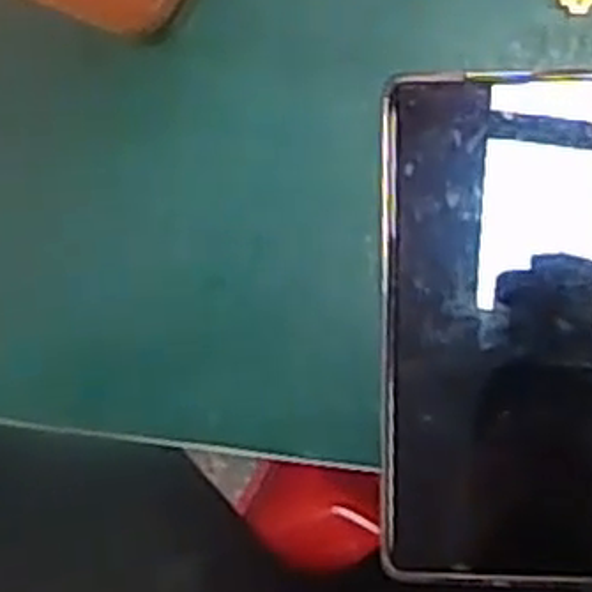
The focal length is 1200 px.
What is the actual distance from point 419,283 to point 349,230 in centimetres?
3.0

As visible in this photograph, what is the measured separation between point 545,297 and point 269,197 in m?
0.099

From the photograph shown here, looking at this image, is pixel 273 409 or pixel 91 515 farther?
pixel 91 515

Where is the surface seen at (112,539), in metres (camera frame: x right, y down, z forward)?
(-0.092, 0.123, 0.620)

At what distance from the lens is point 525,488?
382 millimetres

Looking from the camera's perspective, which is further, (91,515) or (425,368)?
(91,515)

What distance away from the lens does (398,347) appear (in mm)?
390

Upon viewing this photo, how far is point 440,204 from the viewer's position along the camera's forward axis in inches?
15.14

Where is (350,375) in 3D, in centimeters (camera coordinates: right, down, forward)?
(1.8, 2.6, 39.8)

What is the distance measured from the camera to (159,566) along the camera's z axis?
614 millimetres

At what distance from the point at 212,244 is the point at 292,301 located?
0.114 feet

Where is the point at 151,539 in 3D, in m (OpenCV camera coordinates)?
(-0.073, 0.123, 0.616)

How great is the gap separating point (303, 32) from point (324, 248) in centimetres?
7.1

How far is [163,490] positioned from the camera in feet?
2.029

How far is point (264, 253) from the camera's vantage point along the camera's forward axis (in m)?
0.409

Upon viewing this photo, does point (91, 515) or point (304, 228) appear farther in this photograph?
point (91, 515)

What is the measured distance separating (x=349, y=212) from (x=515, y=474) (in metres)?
0.100

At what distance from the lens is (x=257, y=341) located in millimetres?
413

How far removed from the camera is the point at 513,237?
0.380 metres

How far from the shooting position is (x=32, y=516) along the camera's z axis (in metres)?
0.631

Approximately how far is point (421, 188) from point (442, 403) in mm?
70
